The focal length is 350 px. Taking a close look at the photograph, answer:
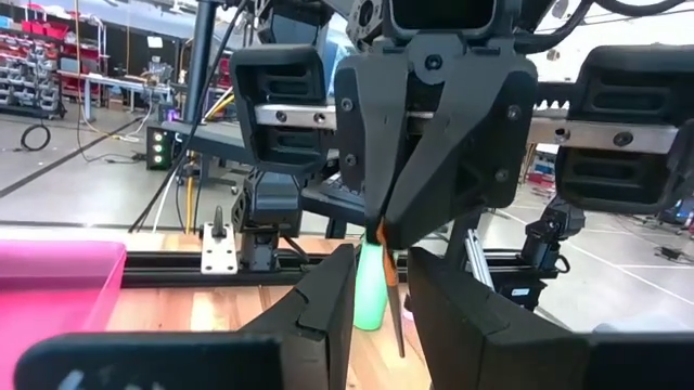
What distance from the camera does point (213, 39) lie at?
945 mm

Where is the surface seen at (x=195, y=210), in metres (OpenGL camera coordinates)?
(-0.514, -0.042, -1.167)

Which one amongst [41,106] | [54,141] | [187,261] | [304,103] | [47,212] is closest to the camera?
[304,103]

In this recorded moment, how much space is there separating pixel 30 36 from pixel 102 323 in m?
5.727

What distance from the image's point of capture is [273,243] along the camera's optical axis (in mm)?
535

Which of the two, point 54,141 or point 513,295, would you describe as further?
point 54,141

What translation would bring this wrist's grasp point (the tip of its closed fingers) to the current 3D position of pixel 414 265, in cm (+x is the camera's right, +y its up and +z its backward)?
(0.7, 0.1, 1.4)

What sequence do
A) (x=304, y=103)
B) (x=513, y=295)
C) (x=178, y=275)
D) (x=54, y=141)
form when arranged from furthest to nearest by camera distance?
(x=54, y=141) → (x=513, y=295) → (x=178, y=275) → (x=304, y=103)

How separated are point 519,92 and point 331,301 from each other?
0.321ft

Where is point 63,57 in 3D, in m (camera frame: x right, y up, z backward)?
(-3.709, 1.817, -4.496)

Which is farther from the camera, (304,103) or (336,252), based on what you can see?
(304,103)

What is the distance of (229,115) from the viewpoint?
3.644 ft

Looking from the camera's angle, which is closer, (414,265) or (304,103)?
(414,265)

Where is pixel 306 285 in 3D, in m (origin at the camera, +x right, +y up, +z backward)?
(-0.010, -0.019, -0.076)

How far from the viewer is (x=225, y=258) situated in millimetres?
541

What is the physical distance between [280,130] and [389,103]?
0.081 metres

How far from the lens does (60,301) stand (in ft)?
1.342

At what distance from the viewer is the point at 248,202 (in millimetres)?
484

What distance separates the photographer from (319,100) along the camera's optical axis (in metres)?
0.172

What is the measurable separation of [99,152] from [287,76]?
14.915 ft

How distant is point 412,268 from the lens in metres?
0.100

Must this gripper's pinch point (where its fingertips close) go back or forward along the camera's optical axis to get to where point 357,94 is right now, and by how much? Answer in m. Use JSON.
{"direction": "forward", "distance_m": 0.028}

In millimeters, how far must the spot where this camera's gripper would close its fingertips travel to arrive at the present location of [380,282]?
362

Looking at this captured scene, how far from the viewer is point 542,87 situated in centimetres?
13.5

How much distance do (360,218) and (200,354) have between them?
29.17 inches

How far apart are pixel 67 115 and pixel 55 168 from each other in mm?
2378

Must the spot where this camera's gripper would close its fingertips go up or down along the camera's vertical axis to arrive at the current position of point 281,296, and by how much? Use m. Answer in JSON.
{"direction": "down", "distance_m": 0.125}
